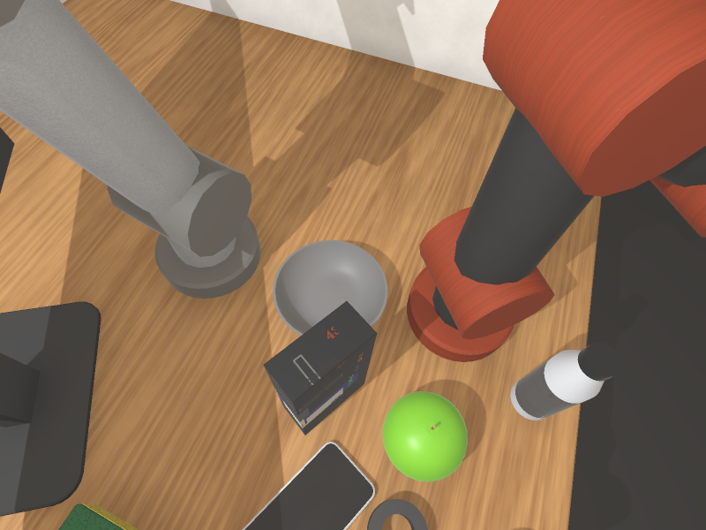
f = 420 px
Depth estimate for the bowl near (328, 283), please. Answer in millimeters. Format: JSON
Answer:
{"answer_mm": 544}
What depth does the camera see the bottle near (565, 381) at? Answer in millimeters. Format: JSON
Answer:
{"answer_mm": 381}
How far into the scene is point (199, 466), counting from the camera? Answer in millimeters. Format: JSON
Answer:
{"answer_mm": 436}
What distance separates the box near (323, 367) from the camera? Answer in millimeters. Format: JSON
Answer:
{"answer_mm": 328}
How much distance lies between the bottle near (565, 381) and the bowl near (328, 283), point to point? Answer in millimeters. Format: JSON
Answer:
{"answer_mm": 288}
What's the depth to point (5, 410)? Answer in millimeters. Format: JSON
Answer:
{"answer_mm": 407}
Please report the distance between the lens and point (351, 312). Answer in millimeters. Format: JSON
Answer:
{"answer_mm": 352}
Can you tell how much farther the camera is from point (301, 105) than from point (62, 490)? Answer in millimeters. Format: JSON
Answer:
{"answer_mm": 305}
